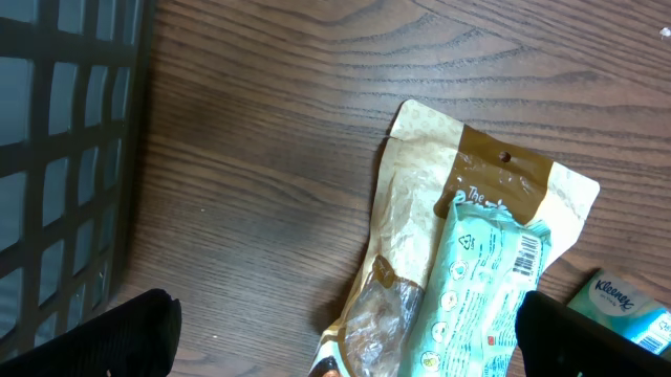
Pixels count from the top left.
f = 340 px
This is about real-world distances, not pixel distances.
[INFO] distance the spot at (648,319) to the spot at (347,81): 23.9 centimetres.
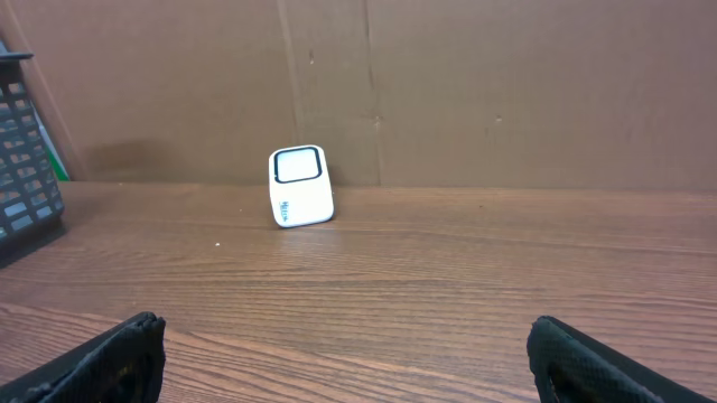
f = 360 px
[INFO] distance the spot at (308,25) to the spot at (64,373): 59.9 centimetres.
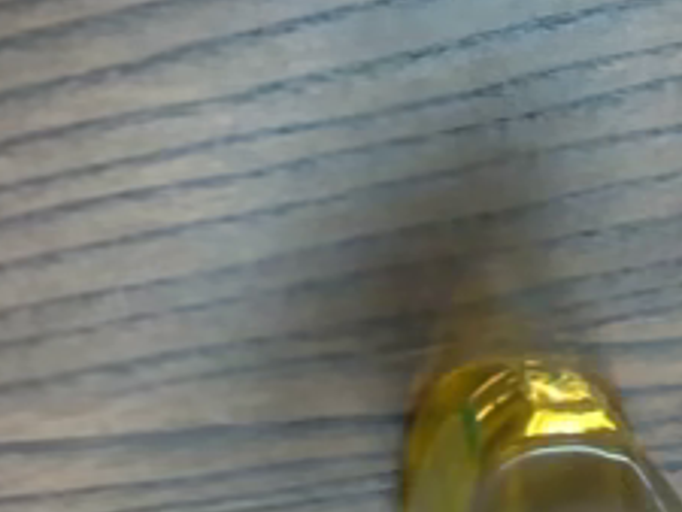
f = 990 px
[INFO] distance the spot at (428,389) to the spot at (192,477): 4.9 centimetres.
